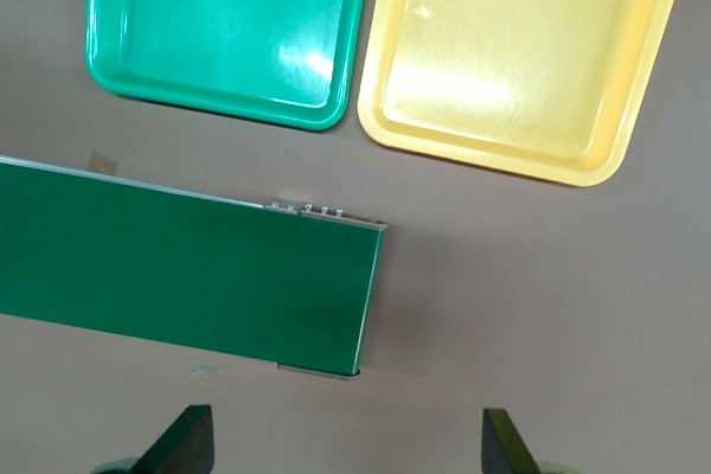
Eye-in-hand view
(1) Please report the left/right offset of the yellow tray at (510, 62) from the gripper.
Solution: right: 14.0 centimeters
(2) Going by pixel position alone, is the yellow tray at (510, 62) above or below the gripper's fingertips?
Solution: above
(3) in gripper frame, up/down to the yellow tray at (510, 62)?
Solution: up: 21.3 centimeters
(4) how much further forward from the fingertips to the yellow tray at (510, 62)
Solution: about 31.1 centimeters
